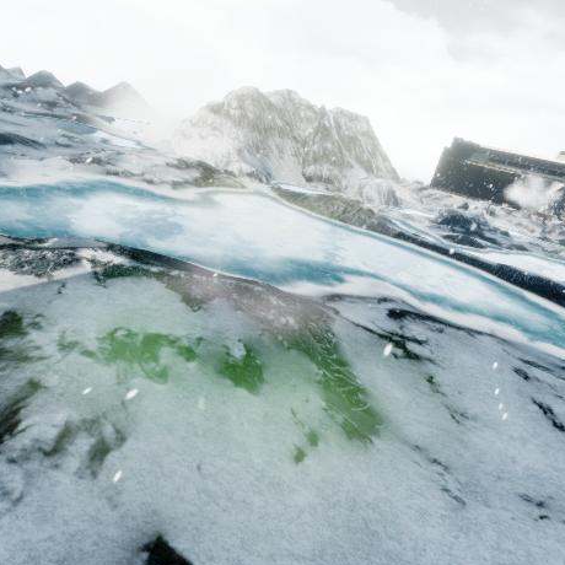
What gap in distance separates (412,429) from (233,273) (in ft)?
16.5

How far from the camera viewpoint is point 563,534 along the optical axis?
13.2 ft

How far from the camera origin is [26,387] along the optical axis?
11.0ft

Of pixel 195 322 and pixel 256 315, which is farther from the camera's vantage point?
pixel 256 315

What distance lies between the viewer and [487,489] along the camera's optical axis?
433 centimetres

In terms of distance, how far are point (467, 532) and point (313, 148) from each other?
26042 millimetres

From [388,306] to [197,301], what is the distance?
4.71 meters

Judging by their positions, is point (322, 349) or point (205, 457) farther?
point (322, 349)

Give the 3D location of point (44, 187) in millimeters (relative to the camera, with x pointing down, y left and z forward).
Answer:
(-2846, 7097, 10995)

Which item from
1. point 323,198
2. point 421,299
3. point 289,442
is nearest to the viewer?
point 289,442

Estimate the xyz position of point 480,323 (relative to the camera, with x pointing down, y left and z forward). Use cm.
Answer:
(88, -449, 948)

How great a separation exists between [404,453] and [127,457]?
9.34 ft

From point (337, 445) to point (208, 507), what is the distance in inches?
59.4

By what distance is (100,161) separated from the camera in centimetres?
1437

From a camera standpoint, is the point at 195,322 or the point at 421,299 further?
the point at 421,299

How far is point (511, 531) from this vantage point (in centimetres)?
388

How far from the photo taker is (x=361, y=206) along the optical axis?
17.3m

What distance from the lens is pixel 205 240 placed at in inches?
427

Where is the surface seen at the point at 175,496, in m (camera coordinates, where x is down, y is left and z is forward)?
(1.57, 0.81, 3.02)

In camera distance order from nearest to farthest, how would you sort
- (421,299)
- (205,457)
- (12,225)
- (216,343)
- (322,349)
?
(205,457) < (216,343) < (322,349) < (12,225) < (421,299)

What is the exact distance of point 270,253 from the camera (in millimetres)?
11077

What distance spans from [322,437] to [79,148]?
58.1 ft

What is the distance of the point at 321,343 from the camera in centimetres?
582
